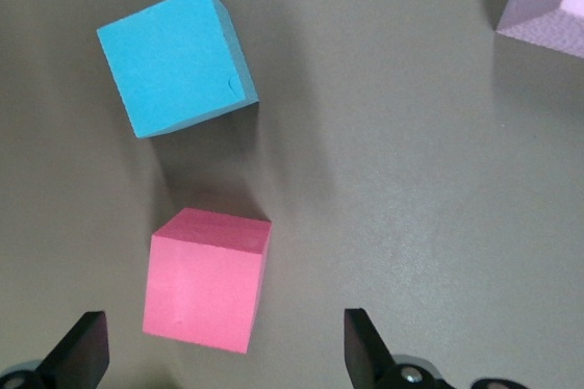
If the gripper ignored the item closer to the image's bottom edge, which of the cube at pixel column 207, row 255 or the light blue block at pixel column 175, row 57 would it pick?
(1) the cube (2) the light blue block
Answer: (2)
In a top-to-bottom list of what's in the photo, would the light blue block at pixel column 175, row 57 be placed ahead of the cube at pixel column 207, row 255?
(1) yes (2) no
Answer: (1)
